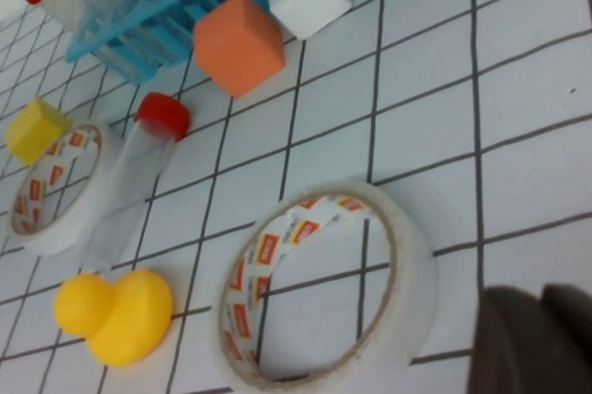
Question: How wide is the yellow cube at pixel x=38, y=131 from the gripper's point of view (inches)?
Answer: 1.6 inches

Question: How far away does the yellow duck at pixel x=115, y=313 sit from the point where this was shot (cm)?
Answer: 36.6 centimeters

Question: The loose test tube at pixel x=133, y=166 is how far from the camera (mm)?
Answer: 467 millimeters

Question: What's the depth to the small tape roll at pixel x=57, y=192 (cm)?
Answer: 52.3 centimeters

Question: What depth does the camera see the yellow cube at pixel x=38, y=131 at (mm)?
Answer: 529 millimeters

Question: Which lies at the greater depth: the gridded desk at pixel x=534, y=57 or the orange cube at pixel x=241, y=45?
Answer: the orange cube

